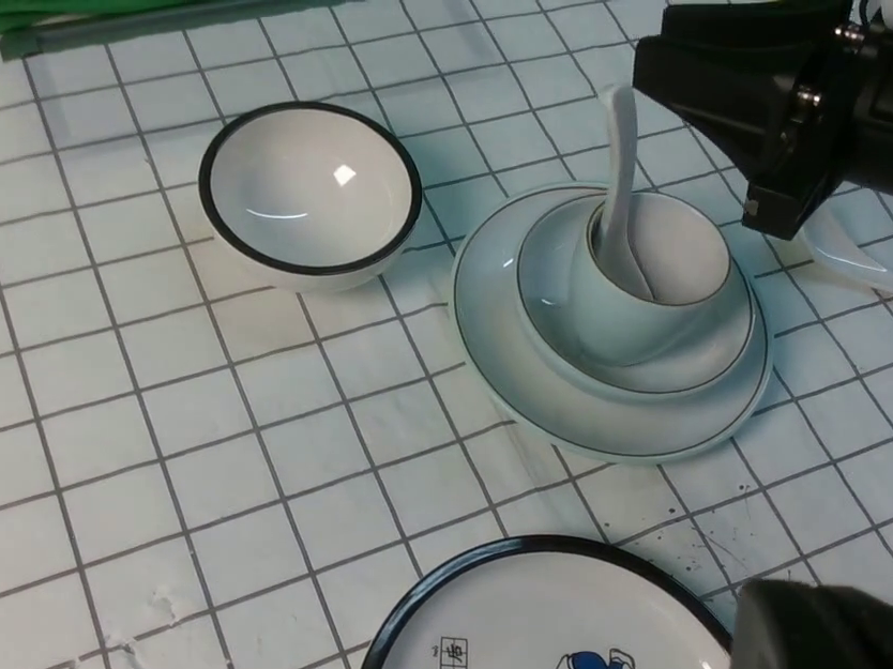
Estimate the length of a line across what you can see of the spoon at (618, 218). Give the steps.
True span ≈ 9.7 cm
Edge pixels: (606, 89), (625, 290)
Span in the image = √((625 − 606)² + (290 − 89)²) = 202 px
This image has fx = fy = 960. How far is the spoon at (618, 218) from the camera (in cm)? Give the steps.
Distance = focal length × true span ÷ span in the image = 960 × 9.7 ÷ 202 = 46.1 cm
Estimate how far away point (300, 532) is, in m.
0.46
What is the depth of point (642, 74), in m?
0.42
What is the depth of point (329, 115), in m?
0.52
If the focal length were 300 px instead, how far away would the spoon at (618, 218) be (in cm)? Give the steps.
Distance = focal length × true span ÷ span in the image = 300 × 9.7 ÷ 202 = 14.4 cm
